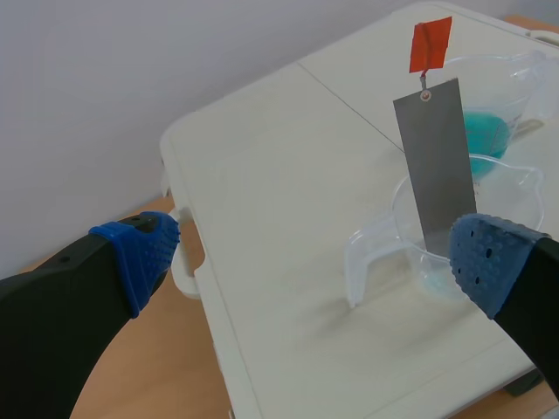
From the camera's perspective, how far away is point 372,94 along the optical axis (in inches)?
18.70

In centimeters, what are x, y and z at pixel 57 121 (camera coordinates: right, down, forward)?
(-43.0, -18.1, 65.0)

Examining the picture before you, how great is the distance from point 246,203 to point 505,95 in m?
0.335

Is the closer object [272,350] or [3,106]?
[272,350]

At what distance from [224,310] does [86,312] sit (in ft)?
0.823

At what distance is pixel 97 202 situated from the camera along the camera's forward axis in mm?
789

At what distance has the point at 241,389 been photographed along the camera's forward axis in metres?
0.271

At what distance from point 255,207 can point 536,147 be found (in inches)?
11.88

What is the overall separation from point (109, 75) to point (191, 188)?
1.187 feet

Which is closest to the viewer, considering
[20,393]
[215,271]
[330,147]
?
[20,393]

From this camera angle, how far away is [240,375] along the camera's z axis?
0.912ft

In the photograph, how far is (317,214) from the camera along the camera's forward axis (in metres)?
0.368

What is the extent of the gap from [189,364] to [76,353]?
1.656 feet

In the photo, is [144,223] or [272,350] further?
[272,350]

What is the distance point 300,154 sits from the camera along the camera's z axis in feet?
1.427

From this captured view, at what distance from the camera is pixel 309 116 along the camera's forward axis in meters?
0.481

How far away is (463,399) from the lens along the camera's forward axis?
0.764ft

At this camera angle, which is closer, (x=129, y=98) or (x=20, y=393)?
(x=20, y=393)

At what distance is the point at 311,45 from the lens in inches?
29.96

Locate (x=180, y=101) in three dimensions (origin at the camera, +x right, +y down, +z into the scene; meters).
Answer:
(-0.216, -0.243, 0.724)

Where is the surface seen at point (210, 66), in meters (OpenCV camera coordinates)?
(-0.147, -0.308, 0.704)

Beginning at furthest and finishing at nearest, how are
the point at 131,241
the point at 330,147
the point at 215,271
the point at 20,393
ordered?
the point at 330,147 > the point at 215,271 > the point at 131,241 > the point at 20,393

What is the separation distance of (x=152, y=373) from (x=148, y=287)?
516mm
